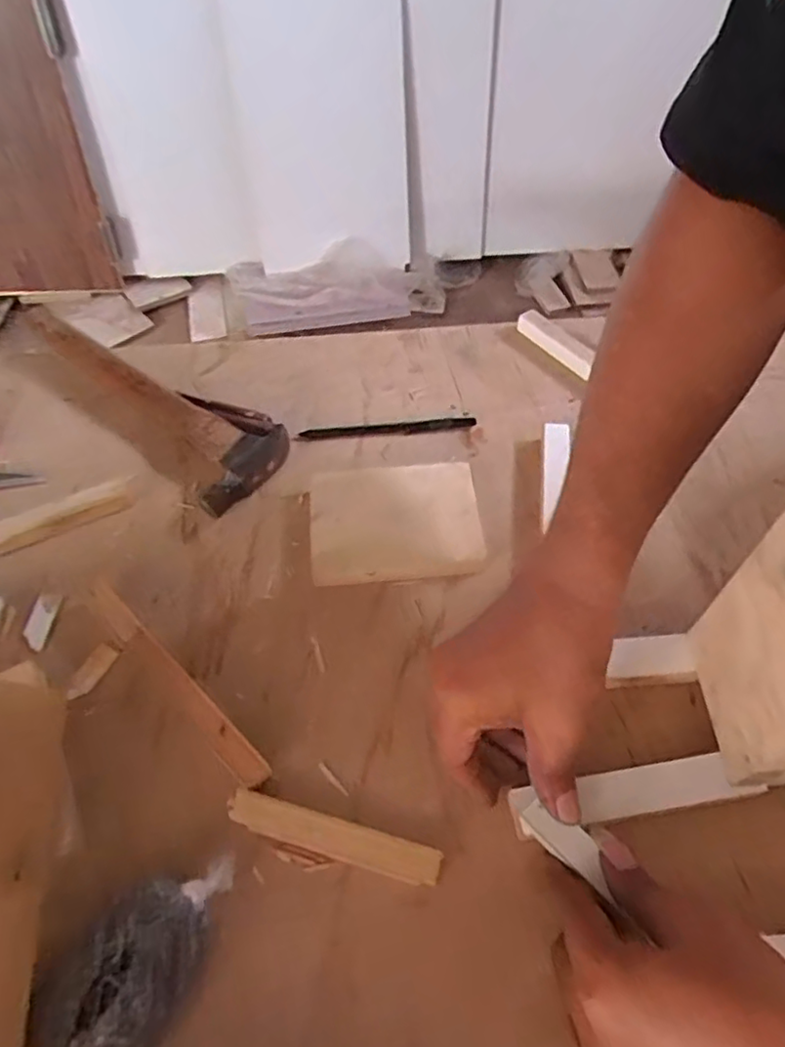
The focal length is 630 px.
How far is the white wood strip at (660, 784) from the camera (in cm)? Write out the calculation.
Opposite edges: (582, 819), (767, 786)
Actual span ≈ 10.8 cm
Span in pixels = sqrt((767 - 582)^2 + (819 - 786)^2) = 188 px
Distance = focal length * actual span / span in pixels = 630 * 10.8 / 188 = 36.2 cm
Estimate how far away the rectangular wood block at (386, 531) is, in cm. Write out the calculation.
Opposite edges: (309, 532), (481, 520)
Actual span ≈ 13.2 cm
Span in pixels = sqrt((481 - 309)^2 + (532 - 520)^2) = 172 px
Distance = focal length * actual span / span in pixels = 630 * 13.2 / 172 = 48.3 cm
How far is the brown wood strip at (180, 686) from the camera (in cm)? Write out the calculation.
Opposite edges: (93, 587), (263, 785)
Actual span ≈ 17.1 cm
Span in pixels = sqrt((263 - 93)^2 + (785 - 587)^2) = 261 px
Distance = focal length * actual span / span in pixels = 630 * 17.1 / 261 = 41.3 cm
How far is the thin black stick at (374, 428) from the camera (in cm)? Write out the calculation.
Opposite edges: (295, 438), (477, 421)
Actual span ≈ 16.0 cm
Span in pixels = sqrt((477 - 295)^2 + (438 - 421)^2) = 183 px
Distance = focal length * actual span / span in pixels = 630 * 16.0 / 183 = 55.1 cm
